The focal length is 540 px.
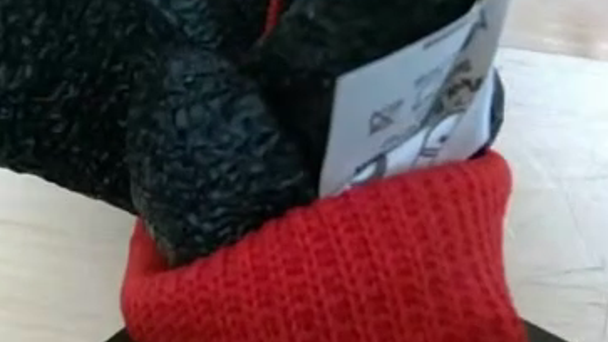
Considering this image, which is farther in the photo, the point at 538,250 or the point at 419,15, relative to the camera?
the point at 538,250

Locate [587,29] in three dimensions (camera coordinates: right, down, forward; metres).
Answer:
(0.051, -0.026, 0.103)

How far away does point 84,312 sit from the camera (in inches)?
3.83

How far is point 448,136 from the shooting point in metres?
0.073

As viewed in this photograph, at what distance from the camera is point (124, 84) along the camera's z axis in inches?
2.57

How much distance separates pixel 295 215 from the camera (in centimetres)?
6.7

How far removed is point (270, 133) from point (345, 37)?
0.014 m

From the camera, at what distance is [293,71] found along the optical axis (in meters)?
0.065

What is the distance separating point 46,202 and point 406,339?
6.6 cm

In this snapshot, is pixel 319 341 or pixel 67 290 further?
pixel 67 290

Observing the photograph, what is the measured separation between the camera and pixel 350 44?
61mm

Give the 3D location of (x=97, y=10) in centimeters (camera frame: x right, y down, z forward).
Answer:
(-2.5, -1.9, 6.1)

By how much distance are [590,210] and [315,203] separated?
65 mm

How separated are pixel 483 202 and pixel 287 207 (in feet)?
0.082

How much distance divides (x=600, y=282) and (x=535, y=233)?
1.6 centimetres

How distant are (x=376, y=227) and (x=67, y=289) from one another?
6.1 centimetres

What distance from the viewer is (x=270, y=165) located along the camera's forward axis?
0.217 ft

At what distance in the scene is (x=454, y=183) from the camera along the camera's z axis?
0.233 ft

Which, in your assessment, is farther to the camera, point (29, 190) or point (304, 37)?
point (29, 190)

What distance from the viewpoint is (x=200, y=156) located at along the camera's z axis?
0.064 metres

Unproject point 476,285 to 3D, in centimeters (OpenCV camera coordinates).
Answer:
(2.0, 1.4, 6.8)
